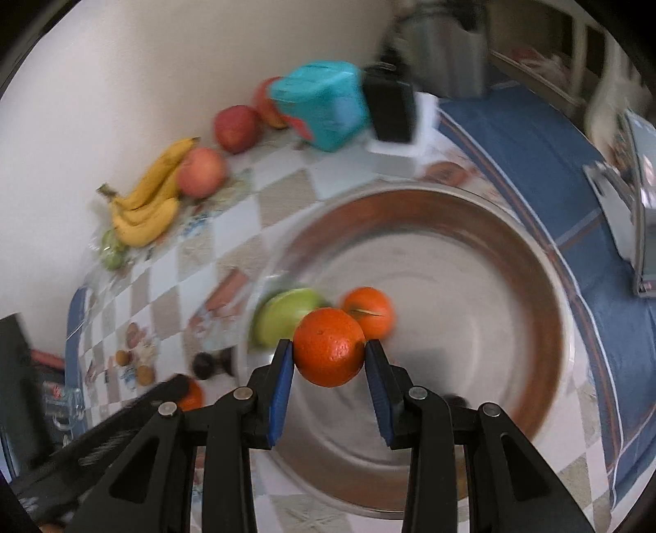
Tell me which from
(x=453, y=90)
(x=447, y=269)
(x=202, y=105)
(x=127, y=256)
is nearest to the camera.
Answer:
(x=447, y=269)

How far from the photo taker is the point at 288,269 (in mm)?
199

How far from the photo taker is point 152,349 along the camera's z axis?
262 millimetres

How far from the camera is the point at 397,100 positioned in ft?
0.48

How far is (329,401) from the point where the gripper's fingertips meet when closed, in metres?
0.07

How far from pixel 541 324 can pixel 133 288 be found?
0.50 meters

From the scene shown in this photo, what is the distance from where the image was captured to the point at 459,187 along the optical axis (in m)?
0.19

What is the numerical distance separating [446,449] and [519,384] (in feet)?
0.42

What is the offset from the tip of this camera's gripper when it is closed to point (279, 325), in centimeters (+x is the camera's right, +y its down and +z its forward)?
(-3.4, -0.6, 4.3)

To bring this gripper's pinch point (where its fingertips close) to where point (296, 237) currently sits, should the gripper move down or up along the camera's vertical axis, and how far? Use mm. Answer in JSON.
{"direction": "up", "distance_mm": 71}

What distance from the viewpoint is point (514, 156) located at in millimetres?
180

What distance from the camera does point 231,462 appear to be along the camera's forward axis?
47mm

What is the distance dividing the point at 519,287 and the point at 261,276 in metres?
0.19

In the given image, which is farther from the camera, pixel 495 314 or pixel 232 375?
pixel 232 375

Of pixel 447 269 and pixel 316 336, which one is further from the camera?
pixel 447 269

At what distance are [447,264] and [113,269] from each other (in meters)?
0.54

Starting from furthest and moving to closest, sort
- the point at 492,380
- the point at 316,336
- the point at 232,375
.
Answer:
the point at 232,375
the point at 492,380
the point at 316,336

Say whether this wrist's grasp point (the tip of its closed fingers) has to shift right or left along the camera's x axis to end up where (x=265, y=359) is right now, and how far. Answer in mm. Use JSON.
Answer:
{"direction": "left", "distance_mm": 49}

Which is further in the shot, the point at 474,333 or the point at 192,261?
the point at 192,261

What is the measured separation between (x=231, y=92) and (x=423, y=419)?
46.4 centimetres

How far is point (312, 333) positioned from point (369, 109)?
6.93 inches

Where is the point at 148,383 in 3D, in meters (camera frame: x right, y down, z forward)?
(-0.221, 0.126, 0.235)

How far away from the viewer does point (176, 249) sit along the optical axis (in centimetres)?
30.0

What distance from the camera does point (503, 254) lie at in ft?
0.49

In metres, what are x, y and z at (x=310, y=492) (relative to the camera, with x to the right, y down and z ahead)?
(-0.011, 0.140, 0.124)

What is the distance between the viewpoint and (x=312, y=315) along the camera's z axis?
0.12 meters

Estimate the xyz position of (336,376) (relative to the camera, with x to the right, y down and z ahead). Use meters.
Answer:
(0.004, 0.044, 0.111)
